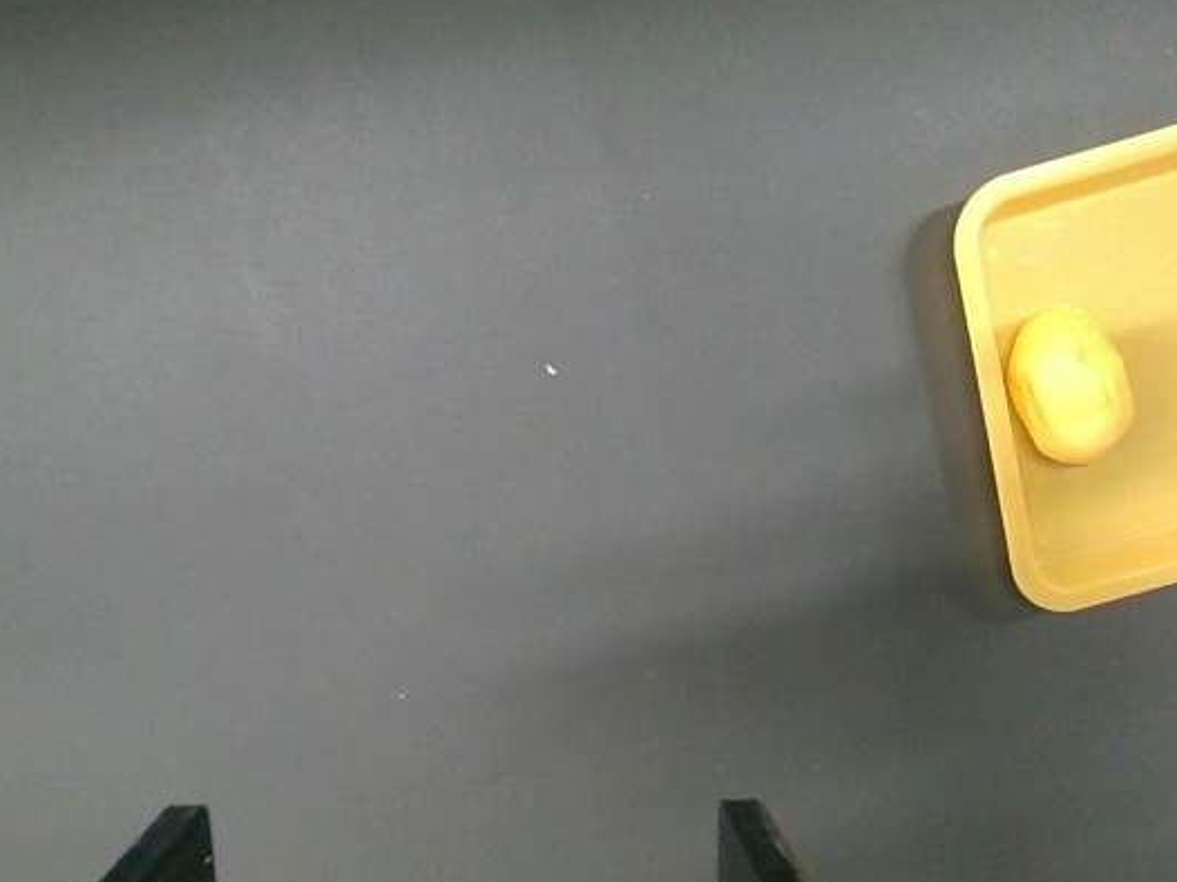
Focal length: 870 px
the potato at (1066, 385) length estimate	87mm.
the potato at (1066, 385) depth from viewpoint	475mm.
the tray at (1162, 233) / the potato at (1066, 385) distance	134mm.
